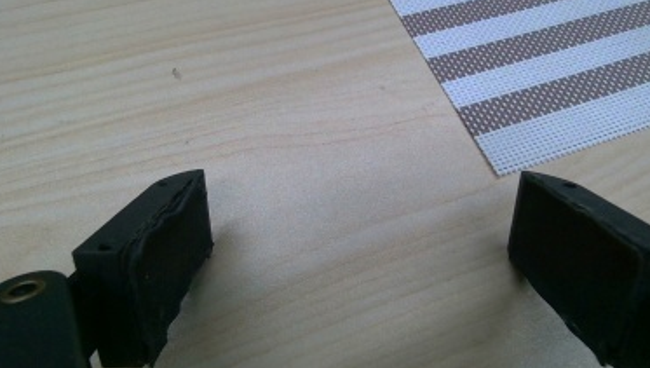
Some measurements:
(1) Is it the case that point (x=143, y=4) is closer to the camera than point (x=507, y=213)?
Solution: no
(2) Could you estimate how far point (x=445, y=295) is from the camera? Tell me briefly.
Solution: I'd estimate 96 mm.
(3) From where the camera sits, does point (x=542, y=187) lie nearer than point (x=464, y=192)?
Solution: yes
